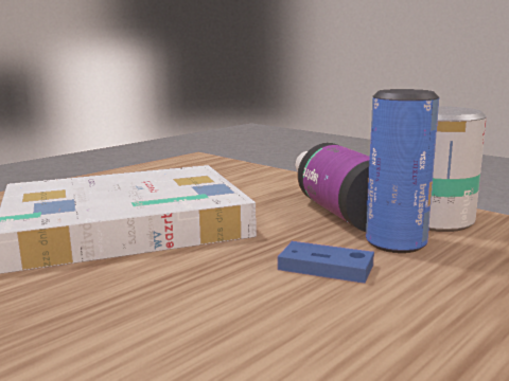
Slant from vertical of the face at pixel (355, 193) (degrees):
0 deg
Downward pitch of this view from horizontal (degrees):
16 deg
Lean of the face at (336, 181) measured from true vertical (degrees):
24 deg
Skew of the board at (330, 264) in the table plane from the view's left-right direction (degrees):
22 deg
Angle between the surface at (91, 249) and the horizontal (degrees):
90 deg
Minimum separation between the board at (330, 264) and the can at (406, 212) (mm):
29 mm
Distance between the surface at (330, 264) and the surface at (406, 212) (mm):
84 mm
